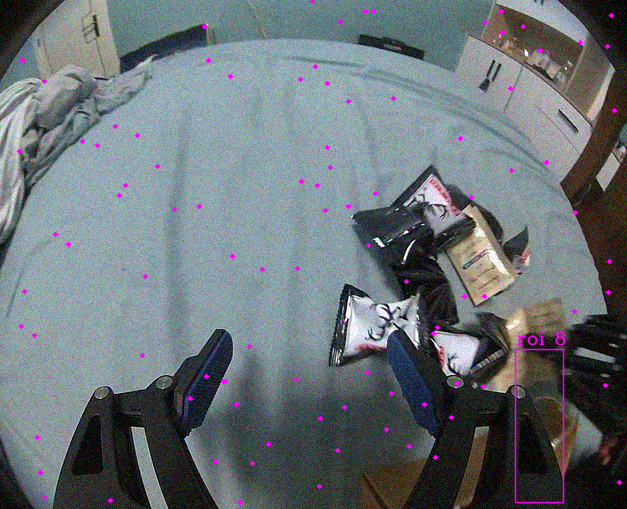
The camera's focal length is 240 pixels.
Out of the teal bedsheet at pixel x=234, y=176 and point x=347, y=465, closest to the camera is point x=347, y=465.
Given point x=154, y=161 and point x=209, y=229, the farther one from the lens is point x=154, y=161.
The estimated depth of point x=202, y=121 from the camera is 25 cm.
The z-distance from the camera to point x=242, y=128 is 25 cm.
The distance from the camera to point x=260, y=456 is 12 cm.
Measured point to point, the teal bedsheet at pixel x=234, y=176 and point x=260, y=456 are 23 cm apart.
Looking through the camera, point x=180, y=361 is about 14 cm away.
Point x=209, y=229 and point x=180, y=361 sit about 11 cm from each other.
